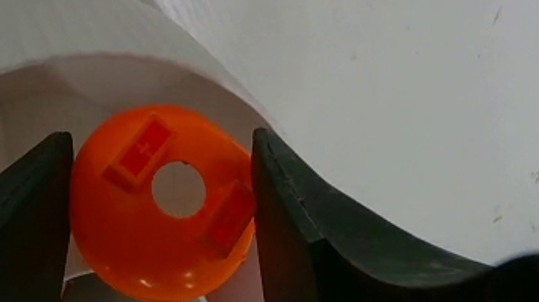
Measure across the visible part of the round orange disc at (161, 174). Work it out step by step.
True span: about 4.1 cm
Edges: (161, 106), (161, 301)
Span in pixels = 301 - 106 = 195 px
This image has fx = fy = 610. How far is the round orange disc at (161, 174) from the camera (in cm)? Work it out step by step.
Distance from the camera = focal length * true span / span in pixels = 610 * 4.1 / 195 = 12.8 cm
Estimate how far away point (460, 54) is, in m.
0.321
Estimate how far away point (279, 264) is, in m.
0.103
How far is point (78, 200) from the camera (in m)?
0.132
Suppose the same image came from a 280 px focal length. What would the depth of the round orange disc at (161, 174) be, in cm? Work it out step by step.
Distance from the camera = focal length * true span / span in pixels = 280 * 4.1 / 195 = 5.9 cm
